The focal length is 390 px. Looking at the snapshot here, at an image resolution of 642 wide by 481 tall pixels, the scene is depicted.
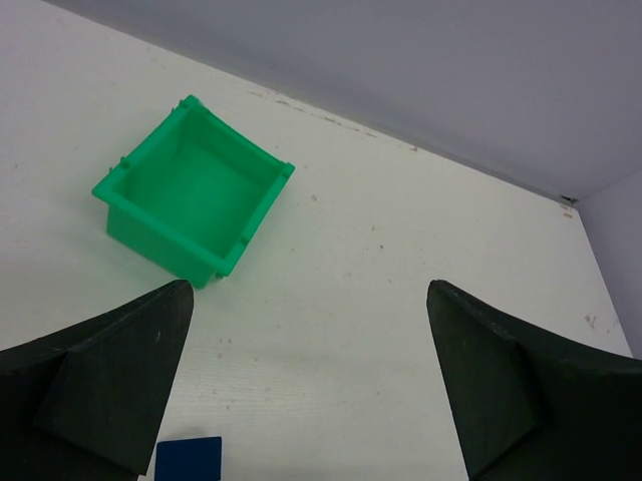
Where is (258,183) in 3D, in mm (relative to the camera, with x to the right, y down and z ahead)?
(-80, -70, 455)

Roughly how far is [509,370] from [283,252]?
0.37 meters

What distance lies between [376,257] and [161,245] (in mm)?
271

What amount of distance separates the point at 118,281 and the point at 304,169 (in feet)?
0.86

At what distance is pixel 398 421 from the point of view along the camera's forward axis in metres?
0.42

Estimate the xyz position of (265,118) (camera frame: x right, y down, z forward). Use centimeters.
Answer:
(-8.3, -16.7, 52.1)

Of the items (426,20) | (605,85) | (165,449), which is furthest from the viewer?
(605,85)

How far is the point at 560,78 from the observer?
1.949ft

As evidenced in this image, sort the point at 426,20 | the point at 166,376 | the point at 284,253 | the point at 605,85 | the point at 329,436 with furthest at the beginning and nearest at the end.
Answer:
the point at 605,85 → the point at 426,20 → the point at 284,253 → the point at 329,436 → the point at 166,376

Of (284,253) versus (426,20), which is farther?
(426,20)

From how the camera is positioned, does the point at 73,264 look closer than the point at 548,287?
Yes

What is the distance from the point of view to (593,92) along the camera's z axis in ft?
2.03

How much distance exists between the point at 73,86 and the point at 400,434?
0.51 m

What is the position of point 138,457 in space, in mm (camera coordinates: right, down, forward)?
(-52, 60, 107)

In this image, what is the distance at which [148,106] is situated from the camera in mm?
442

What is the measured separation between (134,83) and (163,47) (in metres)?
0.09

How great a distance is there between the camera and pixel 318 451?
1.205 ft

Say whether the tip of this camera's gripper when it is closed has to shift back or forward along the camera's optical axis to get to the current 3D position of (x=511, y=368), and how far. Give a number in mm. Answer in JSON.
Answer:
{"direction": "back", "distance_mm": 64}

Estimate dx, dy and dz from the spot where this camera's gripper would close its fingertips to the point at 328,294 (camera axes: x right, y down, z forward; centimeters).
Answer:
(0.9, 3.3, 30.1)

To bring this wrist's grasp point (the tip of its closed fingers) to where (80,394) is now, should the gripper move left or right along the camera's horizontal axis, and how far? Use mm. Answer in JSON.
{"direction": "left", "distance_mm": 44}

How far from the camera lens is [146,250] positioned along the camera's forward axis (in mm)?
352

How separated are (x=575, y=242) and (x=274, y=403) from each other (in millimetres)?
709

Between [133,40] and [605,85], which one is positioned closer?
[133,40]

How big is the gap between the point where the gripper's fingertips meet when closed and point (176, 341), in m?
0.05

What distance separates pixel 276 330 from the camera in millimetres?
399

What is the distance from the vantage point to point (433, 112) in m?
0.64

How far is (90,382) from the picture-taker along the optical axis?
0.09 metres
